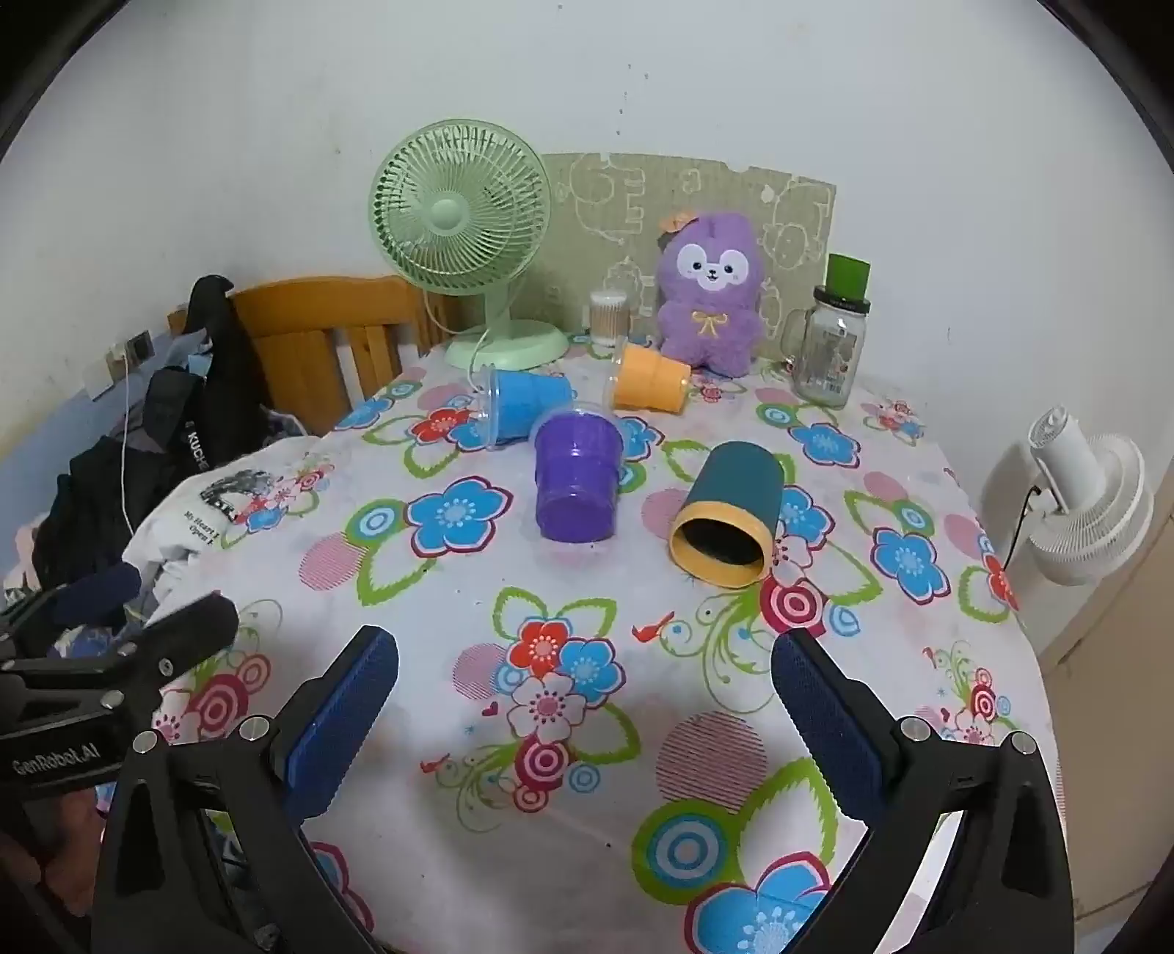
Prompt: Turning the photo upside down by spinning it 180 degrees, on which side would the green lid appear, left or right?
Response: Left.

Prompt: Moving the center of a region of interest from the orange cup seen at (x=646, y=379) over to the green desk fan, is the horizontal move to the right or left?
Response: Left.

Prompt: Would the orange cup seen at (x=646, y=379) have to shift right in the image to move horizontally toward the green lid?
Response: Yes.

